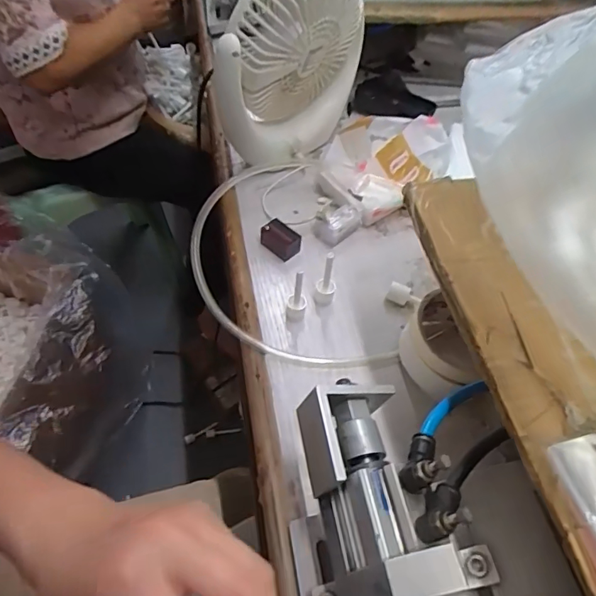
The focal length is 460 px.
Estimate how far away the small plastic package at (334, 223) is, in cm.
50.0
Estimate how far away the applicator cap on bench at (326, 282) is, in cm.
43.0
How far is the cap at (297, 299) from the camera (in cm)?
42.2
